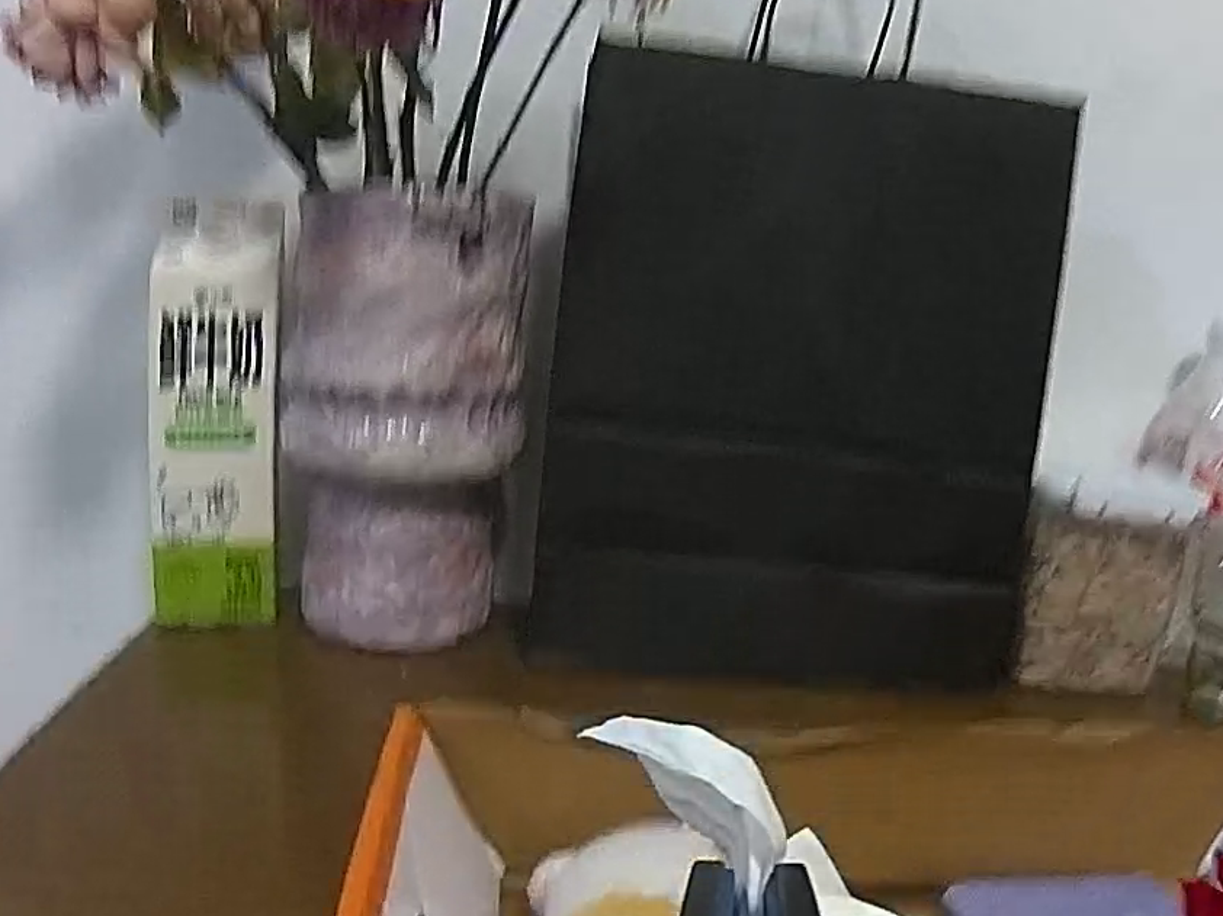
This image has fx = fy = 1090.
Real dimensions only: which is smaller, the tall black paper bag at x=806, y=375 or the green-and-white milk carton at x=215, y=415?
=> the green-and-white milk carton
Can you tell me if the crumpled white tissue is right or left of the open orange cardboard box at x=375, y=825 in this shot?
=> right
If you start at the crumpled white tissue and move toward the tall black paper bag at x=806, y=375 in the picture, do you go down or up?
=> up
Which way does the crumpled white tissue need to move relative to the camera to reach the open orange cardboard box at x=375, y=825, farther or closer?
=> farther
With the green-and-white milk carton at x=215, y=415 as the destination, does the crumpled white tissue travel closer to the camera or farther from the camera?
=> farther
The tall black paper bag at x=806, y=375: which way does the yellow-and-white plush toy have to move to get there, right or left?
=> right
